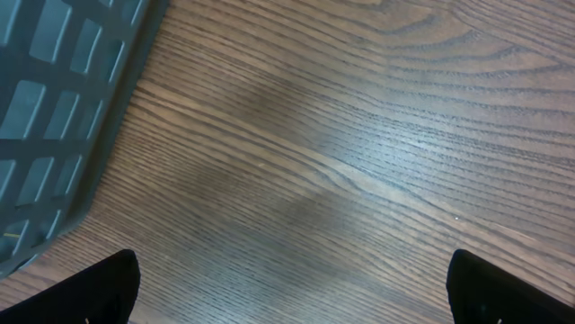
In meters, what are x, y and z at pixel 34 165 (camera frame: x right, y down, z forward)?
(-0.123, 0.001, 0.140)

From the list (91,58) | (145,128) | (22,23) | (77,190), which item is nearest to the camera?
(22,23)

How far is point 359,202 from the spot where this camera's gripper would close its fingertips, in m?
0.129

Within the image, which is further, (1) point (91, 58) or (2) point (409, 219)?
(2) point (409, 219)

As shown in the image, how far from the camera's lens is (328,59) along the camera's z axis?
21.1 cm

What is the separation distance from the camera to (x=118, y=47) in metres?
0.166

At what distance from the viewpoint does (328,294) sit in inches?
8.53

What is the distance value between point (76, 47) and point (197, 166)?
105 mm

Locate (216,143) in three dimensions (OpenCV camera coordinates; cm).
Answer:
(-5.4, -1.5, 21.7)

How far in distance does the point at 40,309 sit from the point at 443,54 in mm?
243

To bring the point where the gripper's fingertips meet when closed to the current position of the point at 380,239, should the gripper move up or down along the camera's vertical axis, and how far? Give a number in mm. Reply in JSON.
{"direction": "down", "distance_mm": 22}

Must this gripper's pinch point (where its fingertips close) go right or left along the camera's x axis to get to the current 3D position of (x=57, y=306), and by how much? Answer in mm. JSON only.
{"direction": "left", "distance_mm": 51}

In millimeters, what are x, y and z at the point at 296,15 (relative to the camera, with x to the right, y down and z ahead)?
(6, -107, 211)

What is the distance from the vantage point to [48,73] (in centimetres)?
12.7

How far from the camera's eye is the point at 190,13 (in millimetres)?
215

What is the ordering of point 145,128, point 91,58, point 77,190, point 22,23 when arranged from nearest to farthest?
1. point 22,23
2. point 91,58
3. point 77,190
4. point 145,128

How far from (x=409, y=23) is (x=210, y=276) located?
9.30 inches

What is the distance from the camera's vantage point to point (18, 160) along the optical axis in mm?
130

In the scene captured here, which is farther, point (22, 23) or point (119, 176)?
point (119, 176)

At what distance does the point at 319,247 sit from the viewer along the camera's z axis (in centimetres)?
21.6

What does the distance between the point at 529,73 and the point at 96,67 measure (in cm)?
27.7

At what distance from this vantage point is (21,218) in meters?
0.146

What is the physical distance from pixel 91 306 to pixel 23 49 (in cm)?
10.3

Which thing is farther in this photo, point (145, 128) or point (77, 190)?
point (145, 128)

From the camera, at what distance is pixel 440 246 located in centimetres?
21.1

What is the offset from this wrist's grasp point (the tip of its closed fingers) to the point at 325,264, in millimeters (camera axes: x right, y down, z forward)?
(28, 41, 121)

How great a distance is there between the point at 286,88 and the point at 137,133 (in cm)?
11.8
